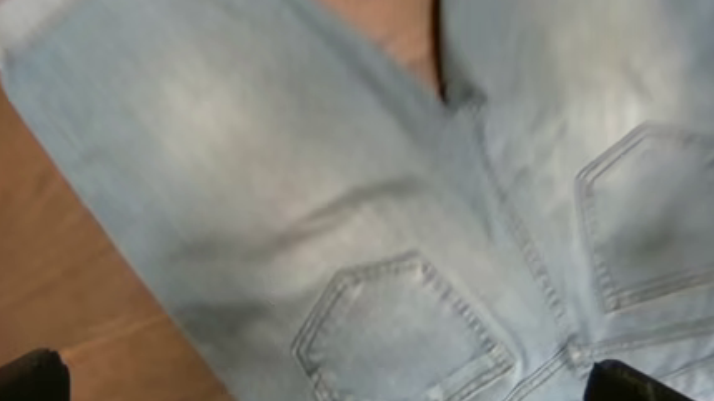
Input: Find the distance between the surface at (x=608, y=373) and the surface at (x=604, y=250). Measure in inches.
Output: 14.4
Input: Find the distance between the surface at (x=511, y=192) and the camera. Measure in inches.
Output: 16.5
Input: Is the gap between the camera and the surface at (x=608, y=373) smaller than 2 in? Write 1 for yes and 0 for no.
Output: 0
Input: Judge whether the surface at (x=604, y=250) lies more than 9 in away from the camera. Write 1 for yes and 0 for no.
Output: 1
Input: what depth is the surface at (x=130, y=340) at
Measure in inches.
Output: 15.3
